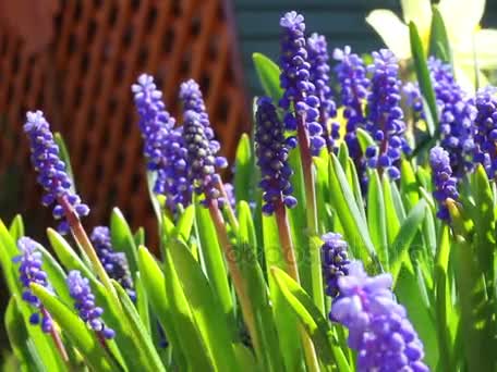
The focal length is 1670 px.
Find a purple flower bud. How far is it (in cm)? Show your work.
Position in the image: (386, 112)
Endpoints: (382, 49), (391, 176)
Size in pixels = √((391 - 382)² + (176 - 49)²) = 127 px
True size ≈ 5.3 cm
Distance from the camera = focal length × true size / size in pixels = 1670 × 5.3 / 127 = 69.7 cm
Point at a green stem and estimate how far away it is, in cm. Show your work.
Position in the image: (310, 209)
Endpoints: (301, 115), (323, 311)
Size in pixels = √((323 - 301)² + (311 - 115)²) = 197 px
True size ≈ 7.0 cm
Distance from the camera = focal length × true size / size in pixels = 1670 × 7.0 / 197 = 59.3 cm
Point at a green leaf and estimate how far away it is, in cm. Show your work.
Position in the image: (423, 79)
Endpoints: (412, 22), (434, 136)
Size in pixels = √((434 - 412)² + (136 - 22)²) = 116 px
True size ≈ 5.0 cm
Distance from the camera = focal length × true size / size in pixels = 1670 × 5.0 / 116 = 72.0 cm
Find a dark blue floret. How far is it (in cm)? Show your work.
Position in the image: (299, 82)
Endpoints: (288, 12), (314, 155)
Size in pixels = √((314 - 288)² + (155 - 12)²) = 145 px
True size ≈ 5.1 cm
Distance from the camera = focal length × true size / size in pixels = 1670 × 5.1 / 145 = 58.7 cm
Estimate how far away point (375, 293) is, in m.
0.45
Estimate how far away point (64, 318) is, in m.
0.60
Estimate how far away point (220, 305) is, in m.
0.61
